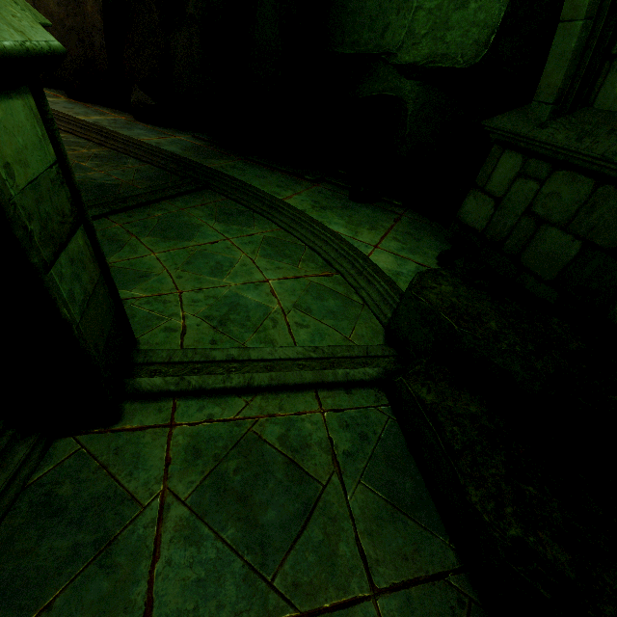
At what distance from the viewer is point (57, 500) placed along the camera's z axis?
1844mm

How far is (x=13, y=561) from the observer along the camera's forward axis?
1.61 m

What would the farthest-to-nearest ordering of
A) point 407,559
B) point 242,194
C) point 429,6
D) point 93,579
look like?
1. point 242,194
2. point 429,6
3. point 407,559
4. point 93,579

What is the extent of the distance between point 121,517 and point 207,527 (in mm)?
509

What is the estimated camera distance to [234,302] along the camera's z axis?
3.62 meters

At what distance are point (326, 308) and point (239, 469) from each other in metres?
2.15

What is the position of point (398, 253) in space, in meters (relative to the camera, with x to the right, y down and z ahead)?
(1.45, -0.89, 4.95)

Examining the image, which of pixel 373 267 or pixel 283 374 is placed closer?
pixel 283 374

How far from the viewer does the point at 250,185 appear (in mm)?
6098

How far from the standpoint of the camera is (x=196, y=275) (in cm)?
389

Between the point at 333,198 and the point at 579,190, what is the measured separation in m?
4.03

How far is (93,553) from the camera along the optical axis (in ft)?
5.55

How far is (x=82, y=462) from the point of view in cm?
203

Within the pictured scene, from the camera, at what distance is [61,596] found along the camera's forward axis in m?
1.55

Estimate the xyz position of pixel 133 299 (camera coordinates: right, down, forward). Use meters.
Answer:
(-1.89, -0.10, 3.33)

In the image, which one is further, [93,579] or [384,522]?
[384,522]

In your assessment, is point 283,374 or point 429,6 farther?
point 429,6

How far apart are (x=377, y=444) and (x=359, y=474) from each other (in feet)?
1.03

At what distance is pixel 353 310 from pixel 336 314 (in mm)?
260

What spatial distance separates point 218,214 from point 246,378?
3690 millimetres

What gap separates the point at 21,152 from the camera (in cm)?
148

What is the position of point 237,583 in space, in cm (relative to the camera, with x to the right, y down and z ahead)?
(-39, 152, 171)

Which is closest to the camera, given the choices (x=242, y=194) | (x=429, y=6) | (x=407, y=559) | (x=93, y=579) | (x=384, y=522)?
(x=93, y=579)
